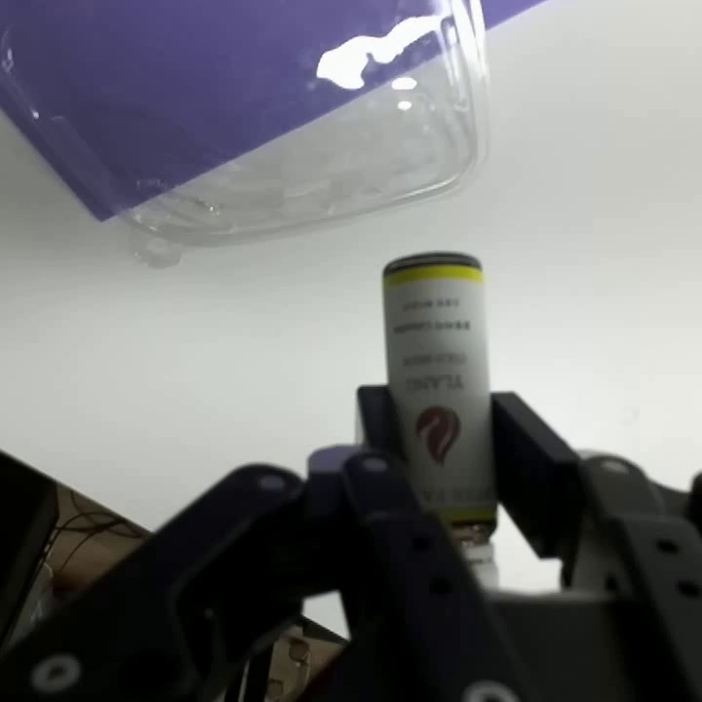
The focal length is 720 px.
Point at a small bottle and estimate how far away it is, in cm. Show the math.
Position in the image: (431, 281)
Endpoints: (396, 408), (490, 402)
Apparent size = √((490 - 396)² + (408 - 402)²) = 94 px
Physical size ≈ 2.0 cm
Depth = focal length × physical size / apparent size = 720 × 2.0 / 94 = 15.3 cm
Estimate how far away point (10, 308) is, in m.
0.408
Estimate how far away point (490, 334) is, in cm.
38.0
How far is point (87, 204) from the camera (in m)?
0.352
